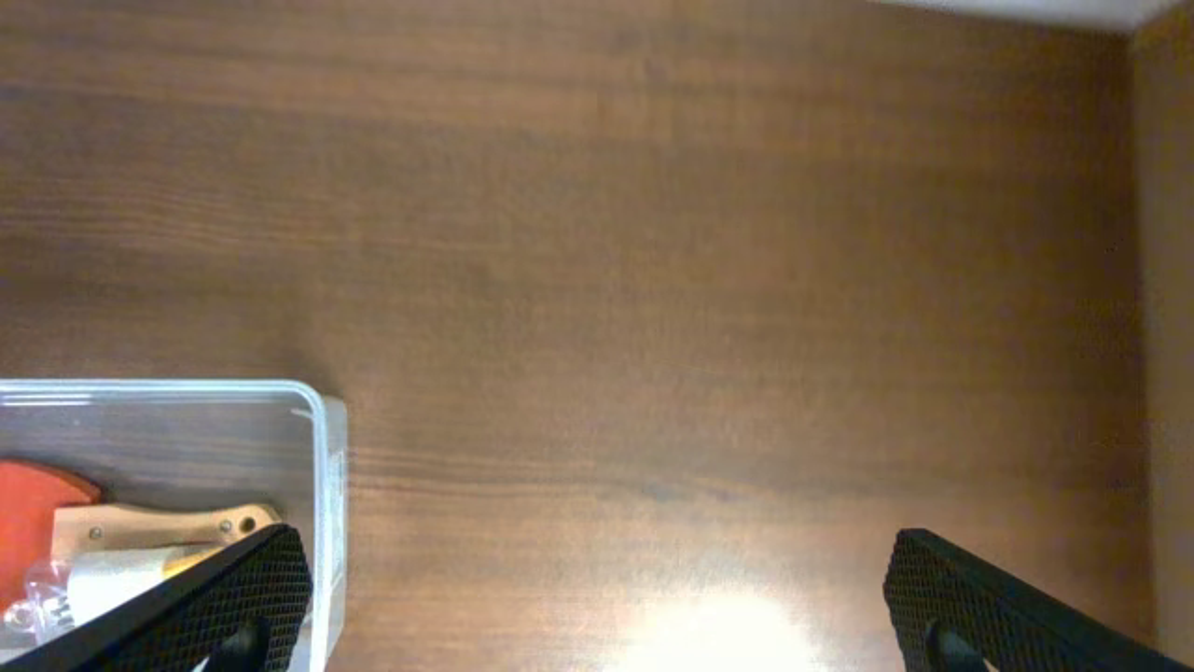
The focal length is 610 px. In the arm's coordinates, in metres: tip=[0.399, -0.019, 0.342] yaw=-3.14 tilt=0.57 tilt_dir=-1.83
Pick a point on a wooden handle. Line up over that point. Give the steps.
Wooden handle: at (109, 525)
Going straight down, the gripper lands at: (513, 436)
Offset right in the picture ≈ -0.253 m
Offset up in the picture ≈ -0.055 m
Picture right, in the arm's axes = (cos(yaw), sin(yaw)) = (cos(-3.14), sin(-3.14)) = (-1.000, -0.002)
Picture up, in the arm's axes = (-sin(yaw), cos(yaw)) = (0.002, -1.000)
Move = offset right × picture right + offset up × picture up = -0.253 × (-1.000, -0.002) + (-0.055) × (0.002, -1.000) = (0.253, 0.056) m
Goal = tip + move = (0.399, -0.019) + (0.253, 0.056) = (0.652, 0.037) m
Length of the move = √(0.253² + 0.056²) = 0.259 m
Lined up to begin with (within 0.02 m)? 0.259 ≥ 0.02, so no
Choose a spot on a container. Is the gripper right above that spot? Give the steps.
Container: at (183, 445)
Going straight down, the gripper lands at: (513, 436)
Offset right in the picture ≈ -0.221 m
Offset up in the picture ≈ -0.006 m
Picture right, in the arm's axes = (cos(yaw), sin(yaw)) = (cos(-3.14), sin(-3.14)) = (-1.000, -0.002)
Picture up, in the arm's axes = (-sin(yaw), cos(yaw)) = (0.002, -1.000)
Move = offset right × picture right + offset up × picture up = -0.221 × (-1.000, -0.002) + (-0.006) × (0.002, -1.000) = (0.221, 0.006) m
Goal = tip + move = (0.399, -0.019) + (0.221, 0.006) = (0.620, -0.013) m
Length of the move = √(0.221² + 0.006²) = 0.221 m
Lined up (within 0.02 m)? 0.221 ≥ 0.02, so no
